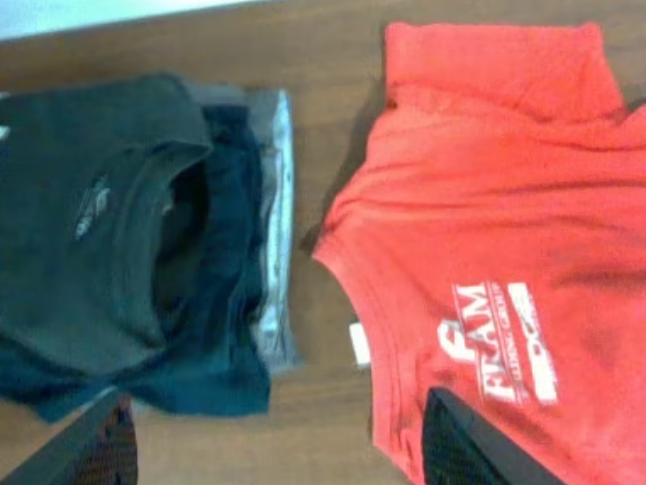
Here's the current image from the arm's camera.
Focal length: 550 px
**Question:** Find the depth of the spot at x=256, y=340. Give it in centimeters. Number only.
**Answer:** 45.3

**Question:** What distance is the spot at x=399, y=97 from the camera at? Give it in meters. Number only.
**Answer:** 0.542

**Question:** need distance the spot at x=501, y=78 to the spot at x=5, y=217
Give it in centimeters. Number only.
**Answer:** 45.3

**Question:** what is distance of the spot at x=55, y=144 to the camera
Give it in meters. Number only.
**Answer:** 0.385

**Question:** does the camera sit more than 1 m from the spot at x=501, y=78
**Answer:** no

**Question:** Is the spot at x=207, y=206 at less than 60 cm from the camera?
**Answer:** yes

